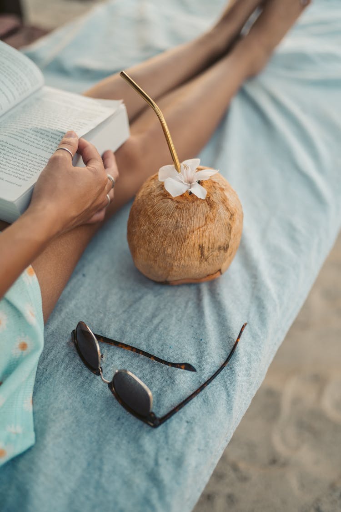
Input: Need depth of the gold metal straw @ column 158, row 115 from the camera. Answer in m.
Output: 0.610m
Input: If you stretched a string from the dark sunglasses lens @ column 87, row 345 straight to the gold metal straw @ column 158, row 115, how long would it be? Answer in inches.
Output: 10.5in
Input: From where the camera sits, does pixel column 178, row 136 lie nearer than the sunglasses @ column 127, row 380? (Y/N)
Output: N
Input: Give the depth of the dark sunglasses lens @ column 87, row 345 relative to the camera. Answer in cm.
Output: 63.1cm
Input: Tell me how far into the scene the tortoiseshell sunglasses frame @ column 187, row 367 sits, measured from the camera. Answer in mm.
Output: 637mm
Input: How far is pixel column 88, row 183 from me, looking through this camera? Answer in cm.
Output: 62.4cm
